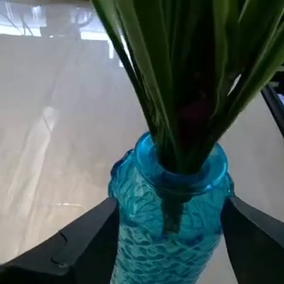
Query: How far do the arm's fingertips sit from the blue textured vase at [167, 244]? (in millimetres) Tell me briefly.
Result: 12 millimetres in a straight line.
